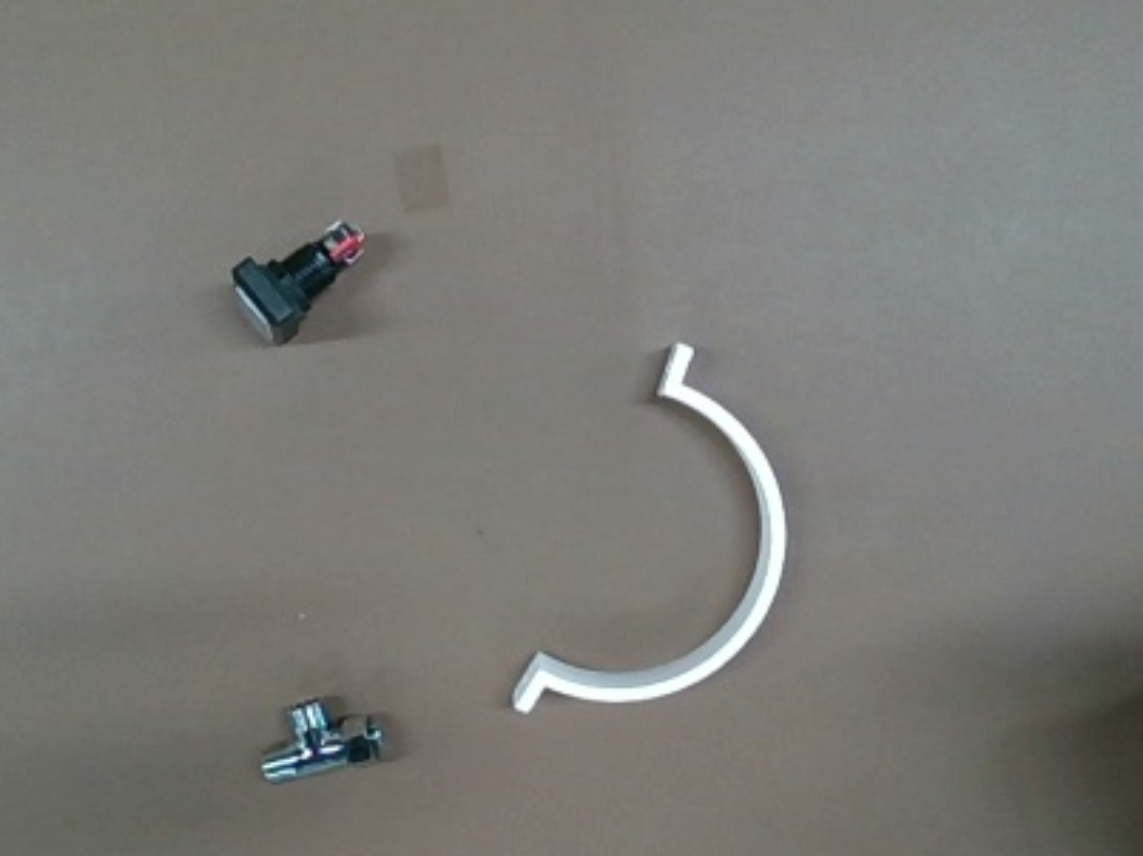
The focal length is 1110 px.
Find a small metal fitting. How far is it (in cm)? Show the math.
Pixel: (348, 740)
Edge pixels: (311, 699), (326, 769)
Span in pixels = sqrt((326 - 311)^2 + (769 - 699)^2) = 72 px
Physical span ≈ 3.6 cm
Depth = focal length * physical span / span in pixels = 1110 * 3.6 / 72 = 55.5 cm
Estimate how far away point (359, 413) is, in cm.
54.5
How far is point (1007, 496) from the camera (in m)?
0.541
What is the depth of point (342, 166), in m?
0.531
